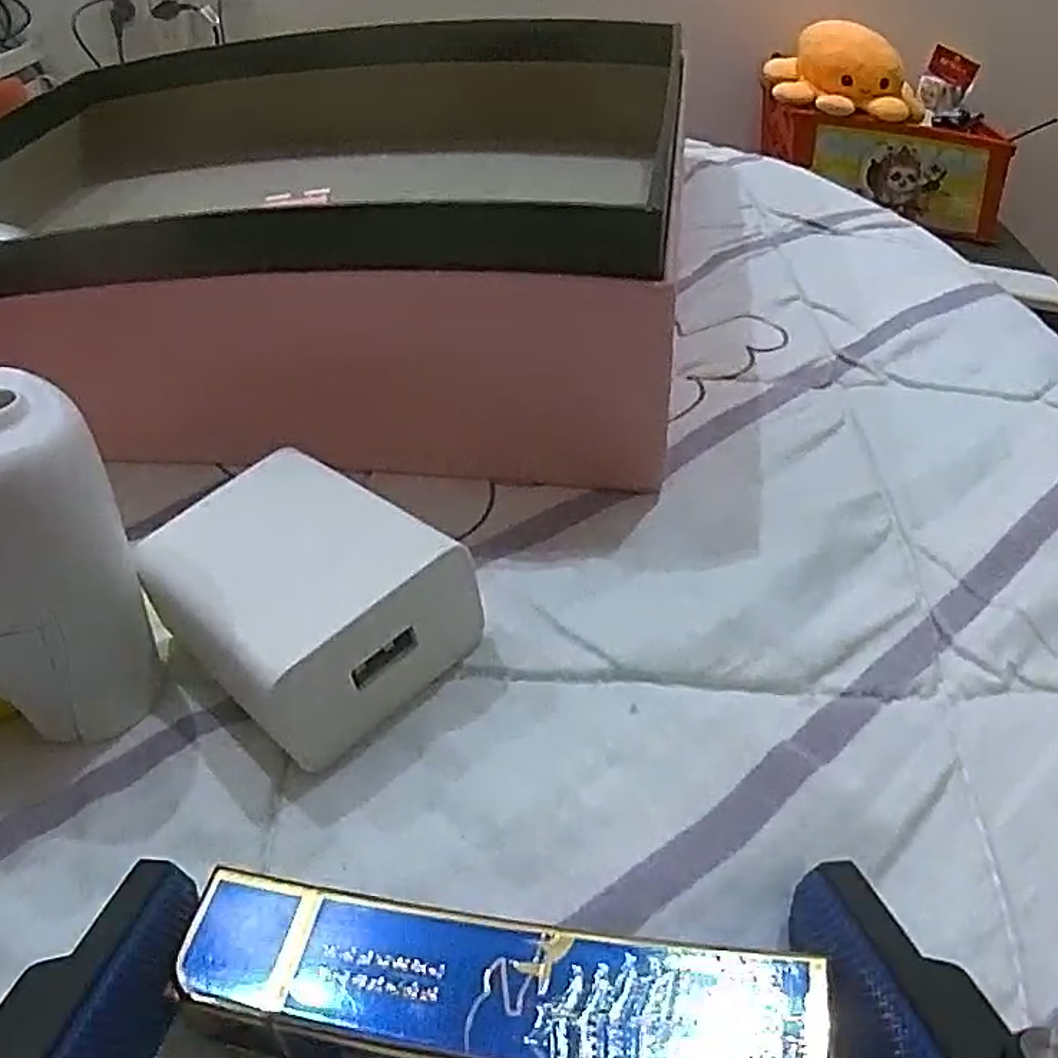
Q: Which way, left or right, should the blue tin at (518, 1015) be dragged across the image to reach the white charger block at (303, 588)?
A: Left.
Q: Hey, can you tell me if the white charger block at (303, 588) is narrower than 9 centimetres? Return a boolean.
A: True
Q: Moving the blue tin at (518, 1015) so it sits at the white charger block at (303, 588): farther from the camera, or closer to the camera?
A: Farther.
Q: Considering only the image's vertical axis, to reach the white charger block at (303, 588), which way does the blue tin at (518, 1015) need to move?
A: Up.
